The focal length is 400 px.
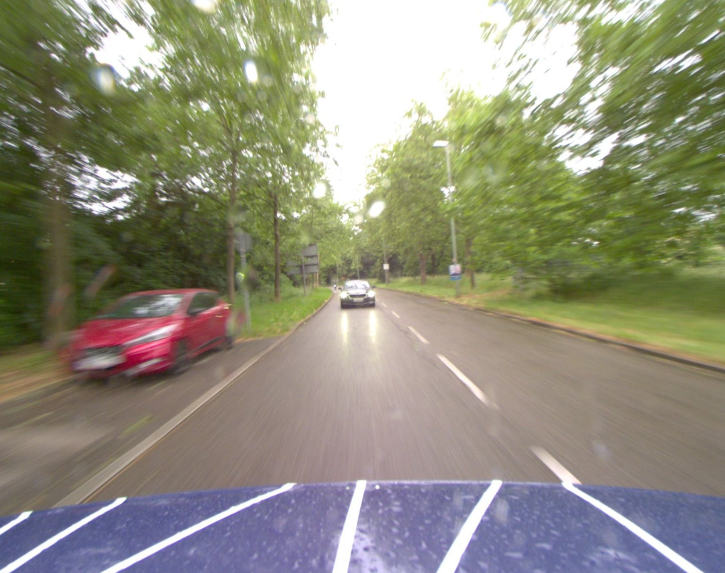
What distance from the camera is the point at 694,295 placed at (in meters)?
10.2

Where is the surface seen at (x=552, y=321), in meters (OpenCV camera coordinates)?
(5.12, 0.93, 10.83)

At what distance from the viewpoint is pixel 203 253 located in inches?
1133

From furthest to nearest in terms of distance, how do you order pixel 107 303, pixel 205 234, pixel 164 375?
pixel 205 234
pixel 107 303
pixel 164 375

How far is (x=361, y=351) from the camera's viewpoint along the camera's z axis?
8.80 metres

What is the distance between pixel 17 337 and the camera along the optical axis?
11150mm

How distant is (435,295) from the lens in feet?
84.4

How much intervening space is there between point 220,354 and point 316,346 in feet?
7.37

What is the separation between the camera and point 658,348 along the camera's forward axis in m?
7.03

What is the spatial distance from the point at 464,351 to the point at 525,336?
2390 millimetres

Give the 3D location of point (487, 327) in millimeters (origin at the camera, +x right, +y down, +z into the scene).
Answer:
(3573, 1167, 11502)

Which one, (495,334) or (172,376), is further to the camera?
(495,334)

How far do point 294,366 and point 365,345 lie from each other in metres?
2.50

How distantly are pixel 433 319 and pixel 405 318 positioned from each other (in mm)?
1319

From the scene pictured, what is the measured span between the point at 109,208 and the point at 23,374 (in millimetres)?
17257

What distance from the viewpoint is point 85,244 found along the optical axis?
10.5 metres

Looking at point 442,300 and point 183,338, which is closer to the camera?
point 183,338

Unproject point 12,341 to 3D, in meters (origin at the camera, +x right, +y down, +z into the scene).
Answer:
(-9.50, 1.49, 10.91)

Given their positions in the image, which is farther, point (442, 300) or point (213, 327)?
point (442, 300)

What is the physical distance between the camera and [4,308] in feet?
33.4

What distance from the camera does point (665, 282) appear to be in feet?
39.0

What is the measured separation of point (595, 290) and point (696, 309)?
4568 mm

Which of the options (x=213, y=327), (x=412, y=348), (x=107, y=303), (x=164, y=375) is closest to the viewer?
(x=164, y=375)
